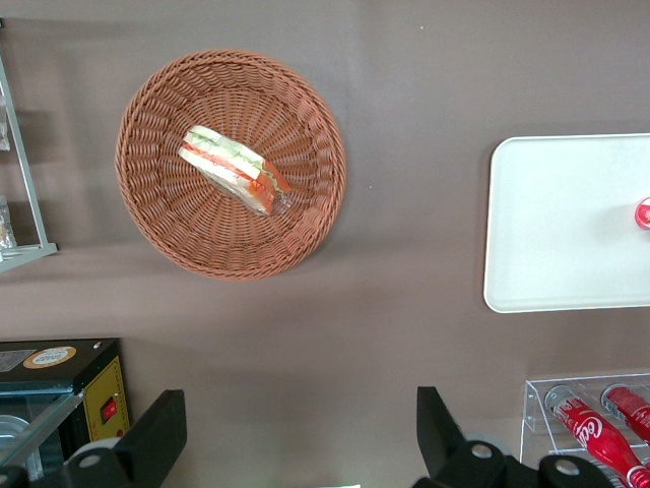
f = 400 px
**Turned upside down, would this picture show the wrapped triangular sandwich on the gripper's left?**
No.

**If the robot kept only the right half of the image, would the part of the round brown wicker basket seen at (183, 236) still be visible?**
No.

**From the camera's view, which way, left or right, would the wrapped triangular sandwich need to slide to meet the gripper?**
Right.

